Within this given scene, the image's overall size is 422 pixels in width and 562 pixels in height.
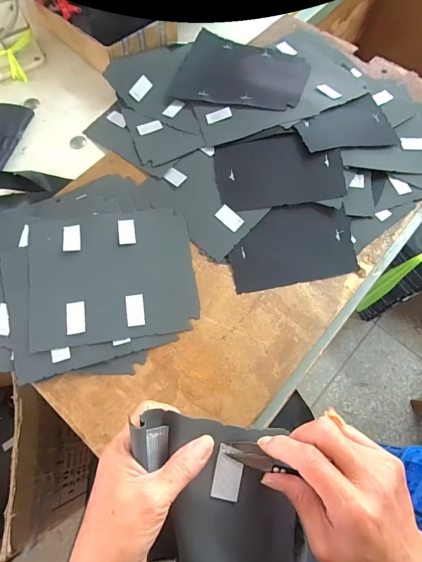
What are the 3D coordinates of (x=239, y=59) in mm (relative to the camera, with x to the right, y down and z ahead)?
(49, -377, 563)

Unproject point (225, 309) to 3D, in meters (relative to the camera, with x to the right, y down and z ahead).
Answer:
(0.018, 0.036, 0.409)

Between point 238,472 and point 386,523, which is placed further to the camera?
point 238,472

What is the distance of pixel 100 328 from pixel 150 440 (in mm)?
174

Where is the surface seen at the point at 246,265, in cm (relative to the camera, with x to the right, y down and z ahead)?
(4.6, -2.0, 42.8)

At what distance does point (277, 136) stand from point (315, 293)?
225 mm

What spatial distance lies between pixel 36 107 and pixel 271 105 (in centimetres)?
37.2

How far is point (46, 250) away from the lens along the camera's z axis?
0.409 metres

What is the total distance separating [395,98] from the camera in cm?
54.3

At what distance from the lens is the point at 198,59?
0.552 m

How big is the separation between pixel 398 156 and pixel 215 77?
1.019 feet

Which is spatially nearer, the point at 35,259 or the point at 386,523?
the point at 386,523

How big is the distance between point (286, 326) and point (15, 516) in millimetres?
479

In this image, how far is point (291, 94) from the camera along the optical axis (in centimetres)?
50.6

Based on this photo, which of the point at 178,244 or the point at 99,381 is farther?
the point at 178,244

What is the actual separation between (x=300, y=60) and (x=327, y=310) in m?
0.445

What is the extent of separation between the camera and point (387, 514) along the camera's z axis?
19.7 centimetres

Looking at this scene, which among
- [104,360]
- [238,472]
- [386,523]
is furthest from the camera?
[104,360]

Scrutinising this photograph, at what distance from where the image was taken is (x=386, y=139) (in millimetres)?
503

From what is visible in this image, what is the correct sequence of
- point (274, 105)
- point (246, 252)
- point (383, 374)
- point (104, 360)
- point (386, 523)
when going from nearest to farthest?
point (386, 523)
point (104, 360)
point (246, 252)
point (274, 105)
point (383, 374)

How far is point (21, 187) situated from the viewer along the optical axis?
450mm

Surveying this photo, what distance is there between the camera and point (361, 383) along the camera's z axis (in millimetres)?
1150

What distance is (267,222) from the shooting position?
1.443 feet
